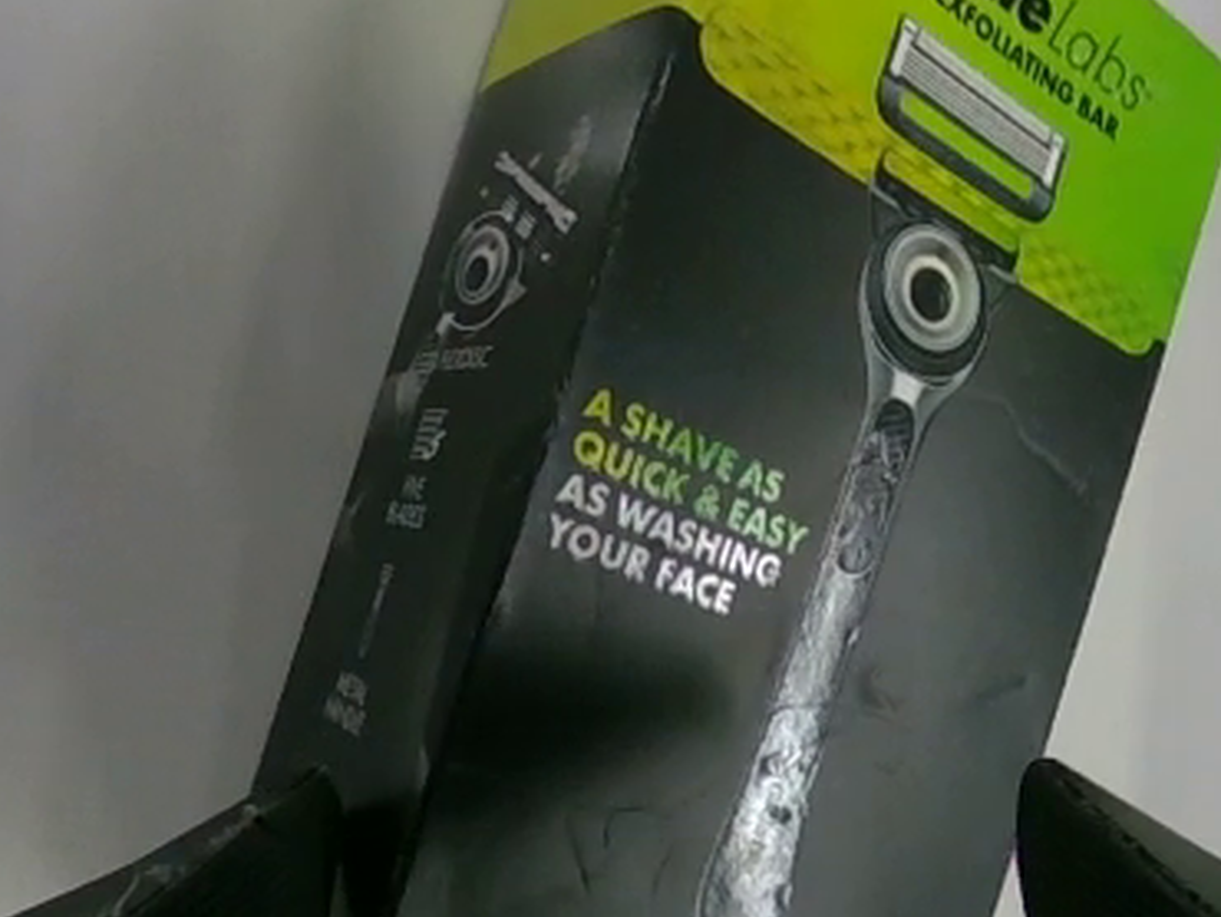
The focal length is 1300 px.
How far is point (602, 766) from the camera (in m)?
0.15
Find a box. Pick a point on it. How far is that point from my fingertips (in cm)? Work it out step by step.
Where the fingertips would meet: at (664, 794), depth ≈ 14.9 cm
Box: at (694, 634), depth ≈ 15.6 cm
Ahead = object depth - fingertip depth = 15.6 - 14.9 = 0.7 cm
Right of the fingertips ≈ 0.4 cm
Down from the fingertips ≈ -1.8 cm
Total distance = sqrt(ahead^2 + right^2 + down^2) = sqrt(0.7^2 + 0.4^2 + (-1.8)^2) = 2.0 cm
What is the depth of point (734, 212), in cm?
15.1
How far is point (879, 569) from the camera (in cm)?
17.0
